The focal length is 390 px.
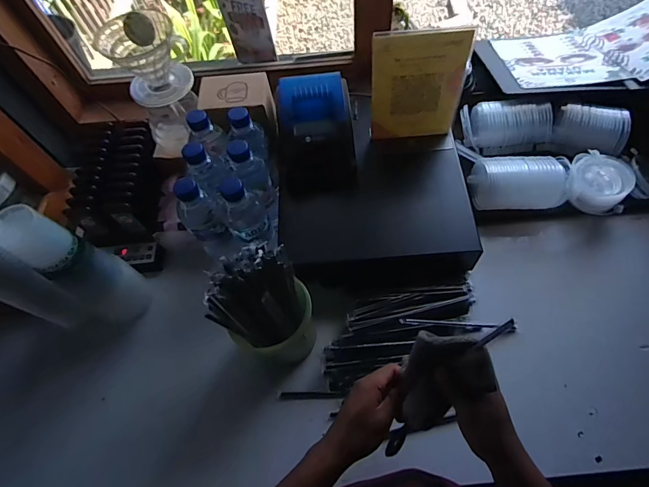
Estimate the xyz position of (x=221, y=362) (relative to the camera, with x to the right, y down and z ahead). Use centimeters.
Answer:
(-19.3, 22.5, 74.5)

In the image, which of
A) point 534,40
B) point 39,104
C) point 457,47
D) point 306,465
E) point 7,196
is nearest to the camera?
point 306,465

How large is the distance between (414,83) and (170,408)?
699mm

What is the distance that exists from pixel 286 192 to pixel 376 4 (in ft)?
1.287

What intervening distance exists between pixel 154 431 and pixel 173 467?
7.0cm

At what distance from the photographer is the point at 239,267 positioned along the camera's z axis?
1.651ft

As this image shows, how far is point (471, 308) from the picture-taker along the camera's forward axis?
2.051 feet

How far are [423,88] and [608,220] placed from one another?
1.389 ft

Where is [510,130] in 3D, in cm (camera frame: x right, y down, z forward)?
(36.0, -21.7, 72.6)

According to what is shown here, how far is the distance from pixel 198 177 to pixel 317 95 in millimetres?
246

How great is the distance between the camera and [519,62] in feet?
2.702

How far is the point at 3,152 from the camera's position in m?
0.665

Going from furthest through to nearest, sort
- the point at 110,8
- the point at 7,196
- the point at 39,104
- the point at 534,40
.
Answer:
the point at 110,8 > the point at 534,40 > the point at 39,104 > the point at 7,196

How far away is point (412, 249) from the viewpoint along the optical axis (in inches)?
25.66

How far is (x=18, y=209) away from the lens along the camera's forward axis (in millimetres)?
485

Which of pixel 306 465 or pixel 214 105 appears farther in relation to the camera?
pixel 214 105

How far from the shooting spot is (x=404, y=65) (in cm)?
58.6

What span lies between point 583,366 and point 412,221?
353 mm

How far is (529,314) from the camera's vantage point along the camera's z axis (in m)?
0.625

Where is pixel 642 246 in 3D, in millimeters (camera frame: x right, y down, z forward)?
(557, 6, 647)

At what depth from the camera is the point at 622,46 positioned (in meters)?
0.794

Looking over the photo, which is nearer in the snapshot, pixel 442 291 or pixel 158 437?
pixel 442 291

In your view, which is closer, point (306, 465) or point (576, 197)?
point (306, 465)
